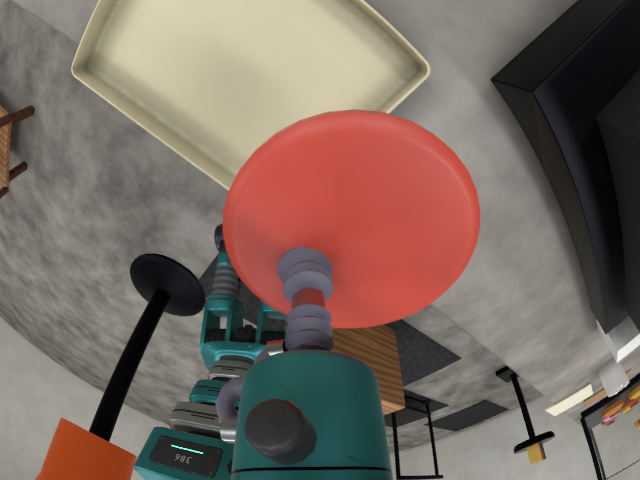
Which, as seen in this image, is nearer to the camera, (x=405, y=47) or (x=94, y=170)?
(x=405, y=47)

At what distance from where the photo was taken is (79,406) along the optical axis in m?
3.273

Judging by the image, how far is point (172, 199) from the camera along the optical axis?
4.584 feet

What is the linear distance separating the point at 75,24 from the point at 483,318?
26.77 inches

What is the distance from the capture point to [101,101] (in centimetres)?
105.6

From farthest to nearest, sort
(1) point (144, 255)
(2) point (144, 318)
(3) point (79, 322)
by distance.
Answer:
(3) point (79, 322)
(1) point (144, 255)
(2) point (144, 318)

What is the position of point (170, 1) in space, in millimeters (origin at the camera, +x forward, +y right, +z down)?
(172, -133, -212)

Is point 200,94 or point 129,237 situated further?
point 129,237

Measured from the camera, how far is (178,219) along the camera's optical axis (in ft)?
4.831

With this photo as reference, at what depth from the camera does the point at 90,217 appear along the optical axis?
148.2cm

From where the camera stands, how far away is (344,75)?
218 millimetres

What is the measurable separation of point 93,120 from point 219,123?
4.908ft

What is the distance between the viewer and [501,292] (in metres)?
0.370

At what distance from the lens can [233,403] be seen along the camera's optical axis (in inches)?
3.03

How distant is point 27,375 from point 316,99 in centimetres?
626.2

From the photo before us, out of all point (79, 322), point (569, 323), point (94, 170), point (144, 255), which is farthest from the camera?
point (79, 322)

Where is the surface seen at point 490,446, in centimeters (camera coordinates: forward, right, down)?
(326.5, 275.1, 333.1)

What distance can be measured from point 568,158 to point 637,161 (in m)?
0.067

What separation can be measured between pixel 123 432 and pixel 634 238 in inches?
246.20

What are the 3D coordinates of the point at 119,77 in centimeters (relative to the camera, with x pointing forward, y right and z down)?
(21.1, -20.2, -16.4)

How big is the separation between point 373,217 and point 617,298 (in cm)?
50.5

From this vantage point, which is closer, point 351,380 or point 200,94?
point 351,380

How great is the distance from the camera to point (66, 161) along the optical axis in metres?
1.241
